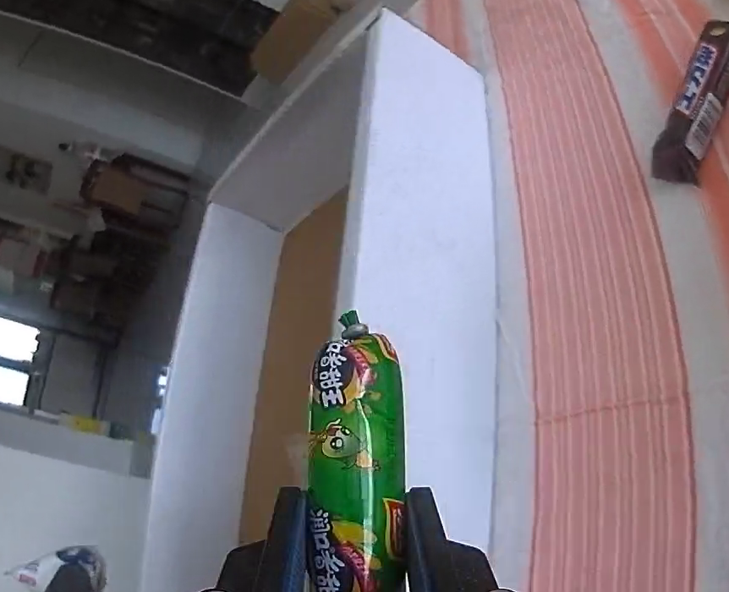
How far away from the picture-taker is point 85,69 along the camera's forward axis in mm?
3924

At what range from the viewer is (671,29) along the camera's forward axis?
0.746ft

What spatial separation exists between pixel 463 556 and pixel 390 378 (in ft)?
0.164

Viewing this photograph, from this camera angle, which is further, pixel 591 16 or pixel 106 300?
pixel 106 300

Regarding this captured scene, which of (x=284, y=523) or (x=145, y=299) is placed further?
(x=145, y=299)

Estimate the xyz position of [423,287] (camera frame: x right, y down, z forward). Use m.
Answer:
(0.029, -0.004, 0.255)

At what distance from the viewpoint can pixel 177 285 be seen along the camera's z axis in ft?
11.567

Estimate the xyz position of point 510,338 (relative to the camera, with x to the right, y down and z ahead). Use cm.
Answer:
(7.5, 2.1, 26.2)

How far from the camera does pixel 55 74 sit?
373.7 centimetres

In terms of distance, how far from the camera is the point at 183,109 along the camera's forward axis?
14.382ft

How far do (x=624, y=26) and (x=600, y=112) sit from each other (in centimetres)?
6.8

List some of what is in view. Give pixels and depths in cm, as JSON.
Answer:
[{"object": "dark chocolate bar", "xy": [698, 101], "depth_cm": 18.7}, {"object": "green sausage stick", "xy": [356, 520], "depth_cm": 9.3}]

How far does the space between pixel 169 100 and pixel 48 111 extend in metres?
1.127

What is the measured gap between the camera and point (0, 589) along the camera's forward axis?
1.390 meters

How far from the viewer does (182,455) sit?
44.9 centimetres

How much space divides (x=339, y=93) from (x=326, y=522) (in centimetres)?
32.2

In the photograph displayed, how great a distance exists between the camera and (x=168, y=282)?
12.294ft

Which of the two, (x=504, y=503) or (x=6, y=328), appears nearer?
(x=504, y=503)
